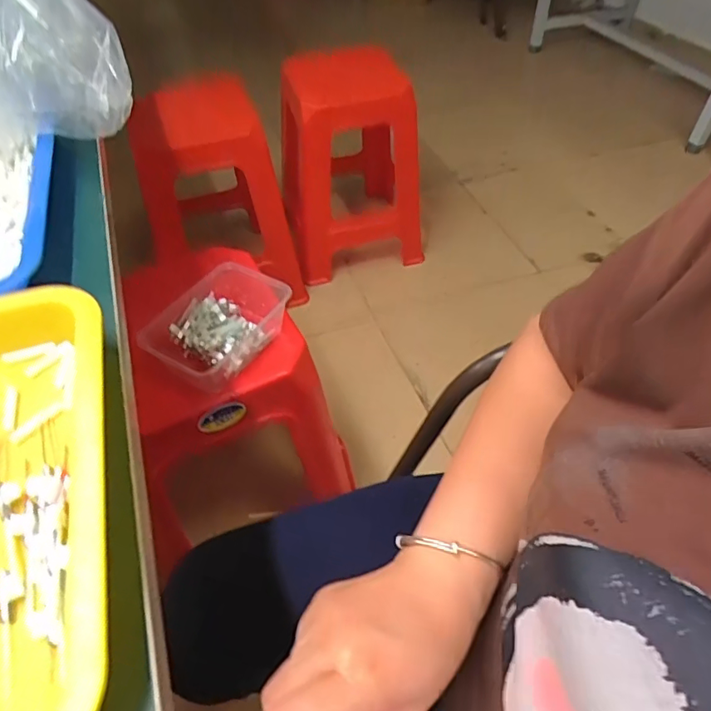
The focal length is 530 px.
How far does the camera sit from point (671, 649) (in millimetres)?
190

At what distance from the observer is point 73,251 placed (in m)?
0.408

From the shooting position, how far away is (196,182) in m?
1.594

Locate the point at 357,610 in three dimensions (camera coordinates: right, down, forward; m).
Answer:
(0.001, 0.133, 0.275)

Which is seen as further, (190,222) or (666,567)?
(190,222)

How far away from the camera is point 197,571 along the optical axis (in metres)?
0.539

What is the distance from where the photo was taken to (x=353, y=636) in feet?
0.861

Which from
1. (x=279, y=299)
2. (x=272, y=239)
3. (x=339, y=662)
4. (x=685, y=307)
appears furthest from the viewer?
(x=272, y=239)

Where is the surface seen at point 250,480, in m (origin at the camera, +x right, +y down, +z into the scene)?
(-0.200, 0.238, 1.001)

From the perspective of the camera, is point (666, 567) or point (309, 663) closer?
point (666, 567)

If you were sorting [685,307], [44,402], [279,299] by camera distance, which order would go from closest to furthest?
[685,307], [44,402], [279,299]

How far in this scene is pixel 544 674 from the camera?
0.239m

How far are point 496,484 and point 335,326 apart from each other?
1.114m

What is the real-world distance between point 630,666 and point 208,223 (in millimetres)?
1715

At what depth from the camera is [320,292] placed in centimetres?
139.1

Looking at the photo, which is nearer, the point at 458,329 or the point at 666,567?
the point at 666,567

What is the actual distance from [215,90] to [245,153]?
0.145m

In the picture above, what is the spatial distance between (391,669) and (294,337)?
481mm

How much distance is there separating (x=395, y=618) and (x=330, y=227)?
1181 millimetres

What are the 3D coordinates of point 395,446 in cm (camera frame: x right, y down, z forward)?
(8.5, 19.2, 110.8)

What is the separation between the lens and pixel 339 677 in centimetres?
25.0

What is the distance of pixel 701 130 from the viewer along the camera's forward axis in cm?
155.5

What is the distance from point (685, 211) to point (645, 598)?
6.70 inches
